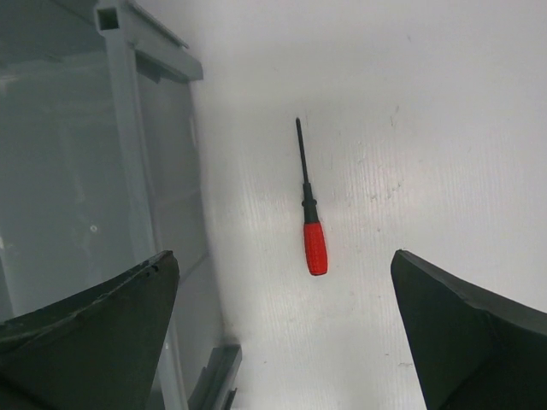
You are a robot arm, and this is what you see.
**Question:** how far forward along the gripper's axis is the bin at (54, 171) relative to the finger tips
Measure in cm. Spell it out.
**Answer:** Twenty-one centimetres

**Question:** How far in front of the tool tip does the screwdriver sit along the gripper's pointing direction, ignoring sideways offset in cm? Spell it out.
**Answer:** Seventeen centimetres

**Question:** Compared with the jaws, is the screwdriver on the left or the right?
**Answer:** Right

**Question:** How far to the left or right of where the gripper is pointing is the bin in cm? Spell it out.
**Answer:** Left by twenty-six centimetres

